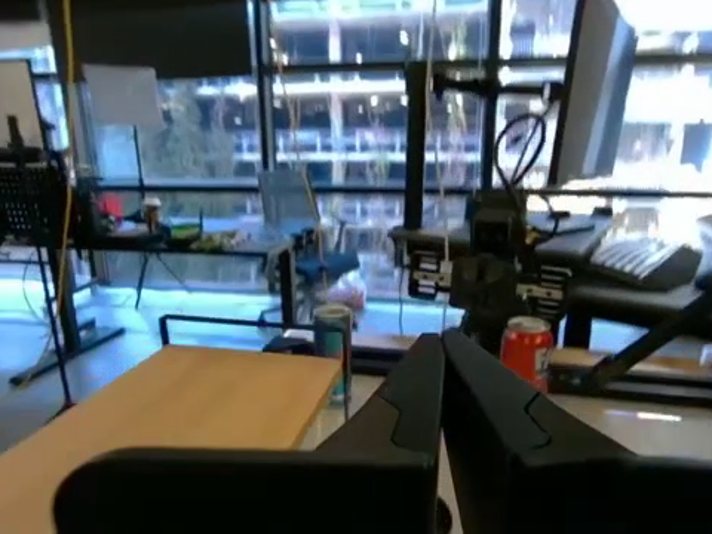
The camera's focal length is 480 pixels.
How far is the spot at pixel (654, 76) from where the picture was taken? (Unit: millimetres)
2946 millimetres, roughly.
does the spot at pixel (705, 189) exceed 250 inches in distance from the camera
No.
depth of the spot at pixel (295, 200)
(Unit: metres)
About 3.163 metres from the camera.
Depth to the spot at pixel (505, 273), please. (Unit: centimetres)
It's about 54.3 centimetres away.
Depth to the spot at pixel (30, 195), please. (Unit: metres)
Estimated at 2.093 metres.
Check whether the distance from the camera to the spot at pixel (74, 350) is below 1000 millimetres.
No.
